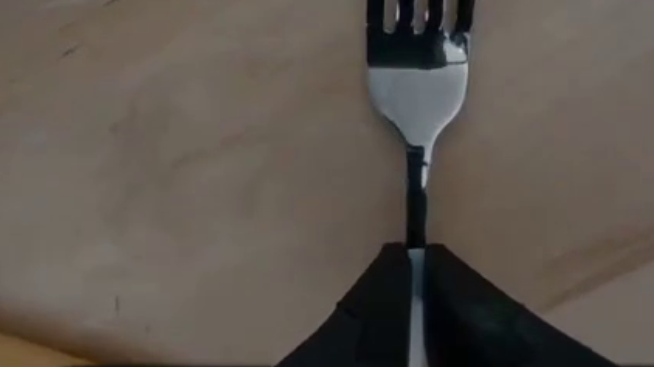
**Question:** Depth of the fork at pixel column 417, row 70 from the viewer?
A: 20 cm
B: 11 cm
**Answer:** B: 11 cm

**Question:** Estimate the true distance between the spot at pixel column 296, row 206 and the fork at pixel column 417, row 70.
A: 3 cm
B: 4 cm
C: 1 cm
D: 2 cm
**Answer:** B: 4 cm

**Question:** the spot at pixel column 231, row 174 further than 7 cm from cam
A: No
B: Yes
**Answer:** B: Yes

